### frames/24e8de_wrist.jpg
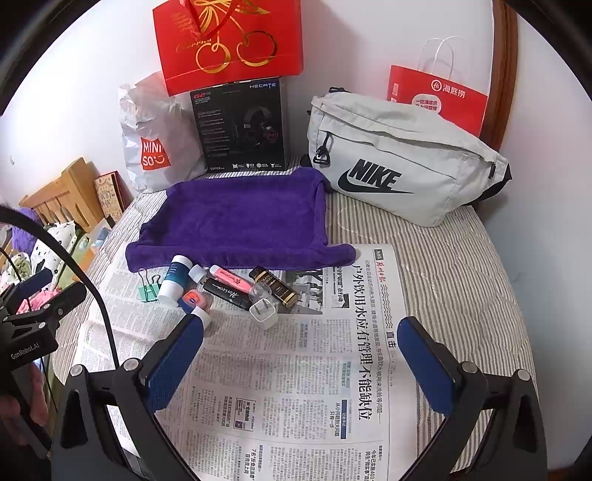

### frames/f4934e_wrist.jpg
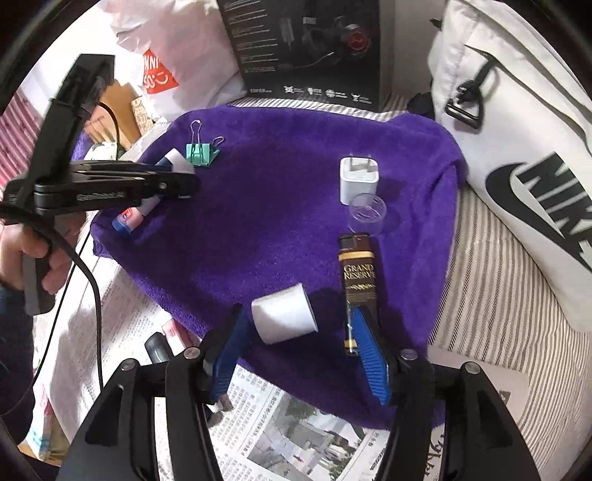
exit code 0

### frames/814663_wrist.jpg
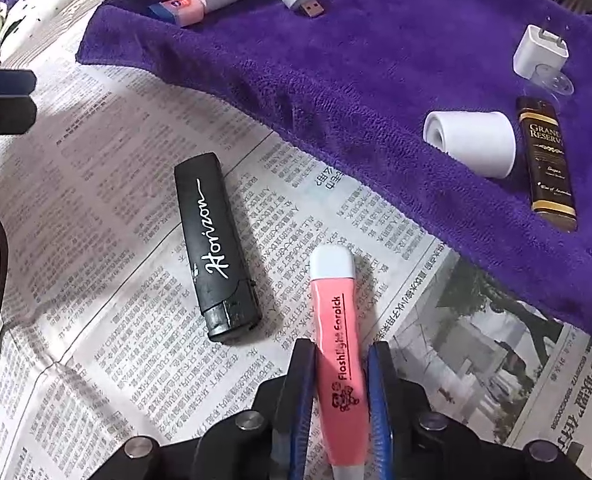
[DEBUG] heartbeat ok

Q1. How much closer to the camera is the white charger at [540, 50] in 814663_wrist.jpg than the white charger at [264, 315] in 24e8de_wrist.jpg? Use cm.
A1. 11.7 cm

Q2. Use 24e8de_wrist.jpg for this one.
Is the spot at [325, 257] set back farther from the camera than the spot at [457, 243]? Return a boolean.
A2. False

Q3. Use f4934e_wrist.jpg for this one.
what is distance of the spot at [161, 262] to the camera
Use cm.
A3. 18.0 cm

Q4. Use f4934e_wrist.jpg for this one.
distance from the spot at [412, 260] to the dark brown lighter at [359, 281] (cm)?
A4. 4.4 cm

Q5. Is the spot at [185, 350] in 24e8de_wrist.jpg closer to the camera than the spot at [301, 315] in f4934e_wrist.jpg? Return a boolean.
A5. True

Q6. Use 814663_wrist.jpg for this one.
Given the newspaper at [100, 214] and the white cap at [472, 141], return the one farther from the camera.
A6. The newspaper

